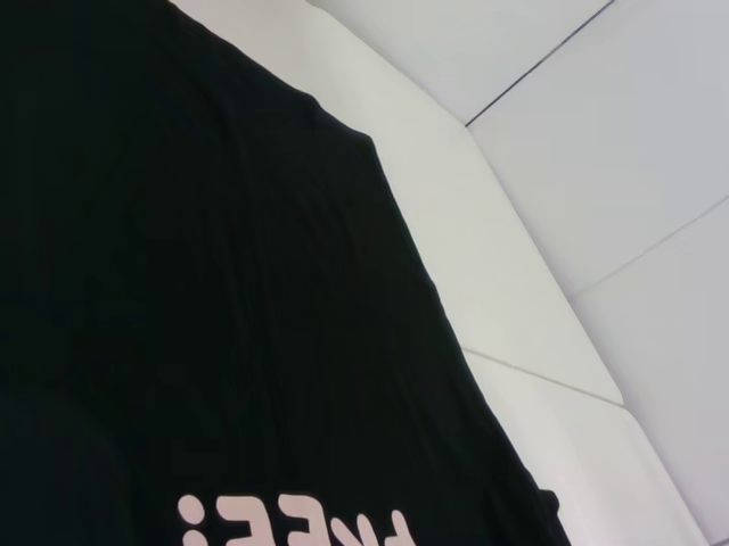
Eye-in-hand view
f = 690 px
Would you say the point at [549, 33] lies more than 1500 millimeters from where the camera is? no
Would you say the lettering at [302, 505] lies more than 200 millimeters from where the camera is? yes
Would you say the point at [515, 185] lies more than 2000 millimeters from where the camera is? no
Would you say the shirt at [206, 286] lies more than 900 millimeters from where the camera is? no
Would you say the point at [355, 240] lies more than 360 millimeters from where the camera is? yes
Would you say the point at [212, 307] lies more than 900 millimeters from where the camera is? no
